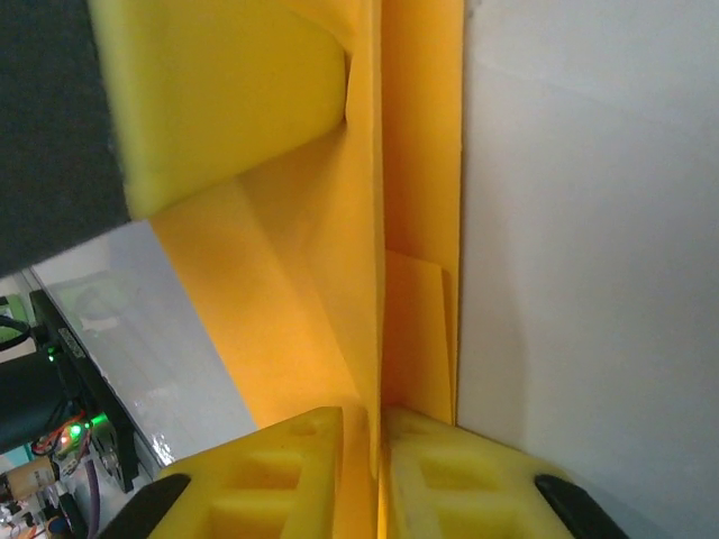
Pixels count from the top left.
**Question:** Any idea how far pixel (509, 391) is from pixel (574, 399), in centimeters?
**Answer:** 1.0

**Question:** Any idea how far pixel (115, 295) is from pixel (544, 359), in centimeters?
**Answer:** 21.9

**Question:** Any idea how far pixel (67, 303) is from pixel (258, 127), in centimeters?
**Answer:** 33.2

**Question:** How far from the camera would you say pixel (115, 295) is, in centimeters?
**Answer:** 22.4

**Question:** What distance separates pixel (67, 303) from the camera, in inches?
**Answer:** 12.7

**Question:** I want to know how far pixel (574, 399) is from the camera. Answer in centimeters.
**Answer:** 6.3

